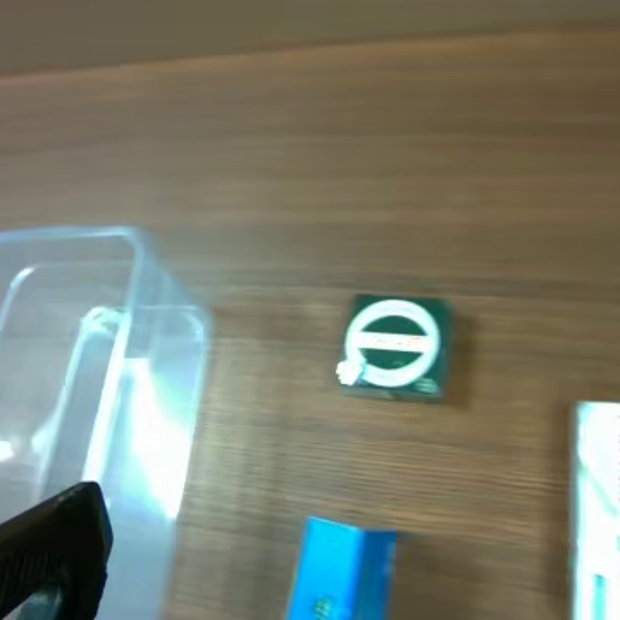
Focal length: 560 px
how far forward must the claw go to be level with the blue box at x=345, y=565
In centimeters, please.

10.9 cm

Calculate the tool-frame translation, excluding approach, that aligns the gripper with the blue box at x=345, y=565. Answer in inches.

left by 0.8 in, then down by 5.5 in

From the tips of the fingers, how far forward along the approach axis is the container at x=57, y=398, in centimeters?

27.0 cm

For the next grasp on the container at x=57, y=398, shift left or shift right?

left

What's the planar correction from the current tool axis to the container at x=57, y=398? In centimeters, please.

left by 24.7 cm, then down by 15.9 cm

